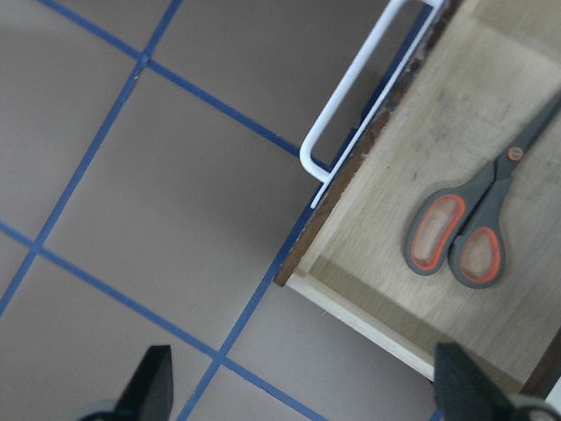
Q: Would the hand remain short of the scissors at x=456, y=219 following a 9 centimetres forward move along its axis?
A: yep
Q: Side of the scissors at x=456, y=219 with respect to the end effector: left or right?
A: right
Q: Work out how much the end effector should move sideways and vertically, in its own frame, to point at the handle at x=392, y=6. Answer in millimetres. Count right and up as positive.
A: 81, 184
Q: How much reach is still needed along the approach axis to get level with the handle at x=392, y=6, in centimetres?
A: 17.8
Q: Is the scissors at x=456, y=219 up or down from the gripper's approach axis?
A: up
